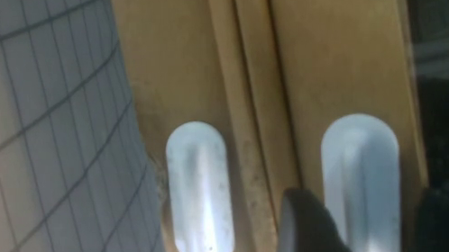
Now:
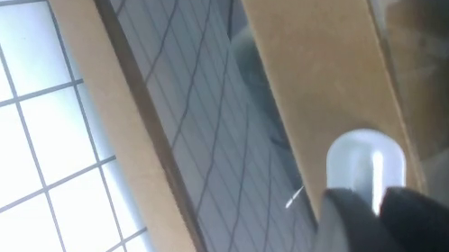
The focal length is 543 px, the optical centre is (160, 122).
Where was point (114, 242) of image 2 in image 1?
out of view
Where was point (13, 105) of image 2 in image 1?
out of view
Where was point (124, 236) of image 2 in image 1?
out of view
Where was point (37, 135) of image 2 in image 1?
out of view
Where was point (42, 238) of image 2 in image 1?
out of view
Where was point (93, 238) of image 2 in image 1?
out of view
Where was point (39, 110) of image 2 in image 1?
out of view
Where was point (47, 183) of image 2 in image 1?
out of view
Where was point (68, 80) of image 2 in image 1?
out of view
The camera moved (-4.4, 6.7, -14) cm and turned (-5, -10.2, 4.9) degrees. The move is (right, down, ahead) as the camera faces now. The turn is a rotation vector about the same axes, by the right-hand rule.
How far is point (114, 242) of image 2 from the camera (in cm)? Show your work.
Same point in image 1: out of view, so can't triangulate
Depth by eye ≈ 32.1 cm
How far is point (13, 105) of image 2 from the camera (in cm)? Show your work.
Same point in image 1: out of view, so can't triangulate
Depth by eye ≈ 28.7 cm
